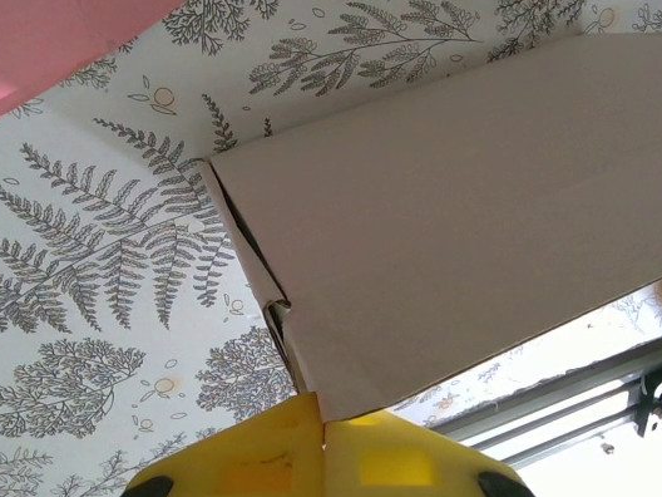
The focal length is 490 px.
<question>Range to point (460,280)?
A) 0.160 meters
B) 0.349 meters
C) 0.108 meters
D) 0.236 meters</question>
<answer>C) 0.108 meters</answer>
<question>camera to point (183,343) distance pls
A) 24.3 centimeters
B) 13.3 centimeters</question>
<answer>A) 24.3 centimeters</answer>
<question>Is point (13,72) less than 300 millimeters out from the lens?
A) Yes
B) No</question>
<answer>A) Yes</answer>
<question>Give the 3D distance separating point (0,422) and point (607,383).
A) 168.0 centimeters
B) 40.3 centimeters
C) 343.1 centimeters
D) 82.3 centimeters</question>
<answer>B) 40.3 centimeters</answer>
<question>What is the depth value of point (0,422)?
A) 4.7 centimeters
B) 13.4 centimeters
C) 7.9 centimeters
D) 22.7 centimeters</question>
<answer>D) 22.7 centimeters</answer>
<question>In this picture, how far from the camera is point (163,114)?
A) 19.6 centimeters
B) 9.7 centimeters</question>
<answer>A) 19.6 centimeters</answer>
